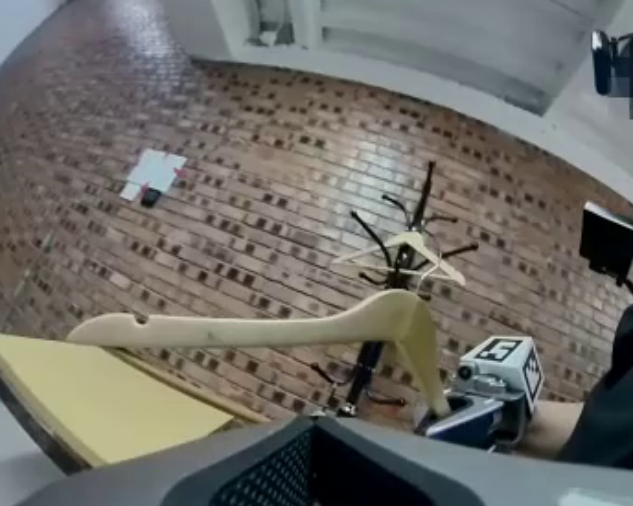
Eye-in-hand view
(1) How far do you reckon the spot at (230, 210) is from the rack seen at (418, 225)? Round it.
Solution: 0.8 meters
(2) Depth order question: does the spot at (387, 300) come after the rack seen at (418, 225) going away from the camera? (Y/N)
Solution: N
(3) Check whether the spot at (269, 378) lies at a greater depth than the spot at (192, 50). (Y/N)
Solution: N
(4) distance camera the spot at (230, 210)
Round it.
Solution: 1.2 meters
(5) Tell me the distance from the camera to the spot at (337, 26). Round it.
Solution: 1.6 meters
